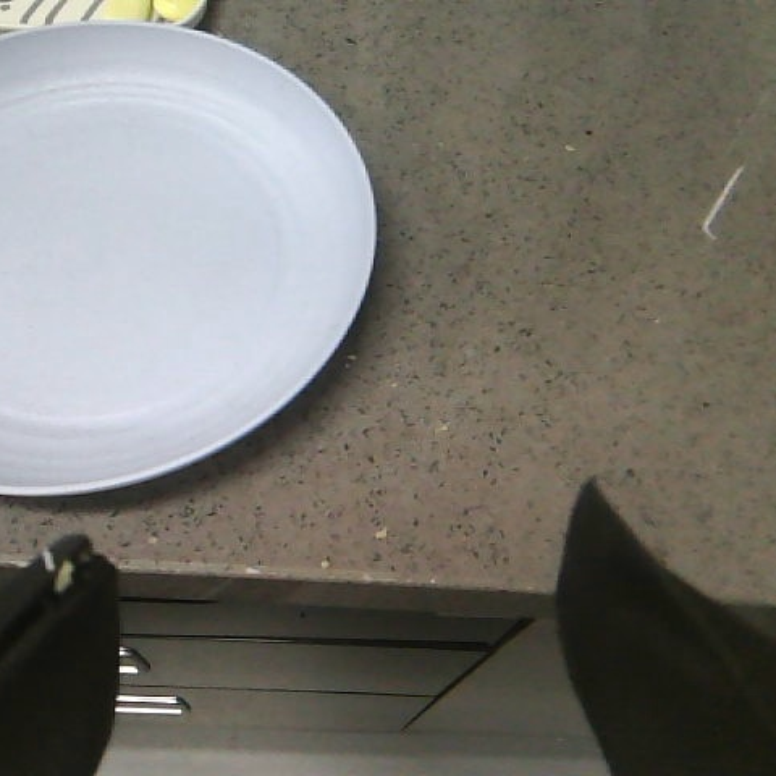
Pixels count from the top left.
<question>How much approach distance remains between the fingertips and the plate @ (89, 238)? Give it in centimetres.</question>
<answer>Approximately 23.5cm.</answer>
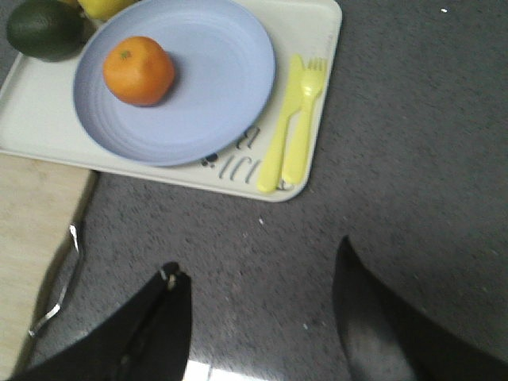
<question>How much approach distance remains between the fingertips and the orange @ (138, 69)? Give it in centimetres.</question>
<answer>Approximately 31.6cm.</answer>
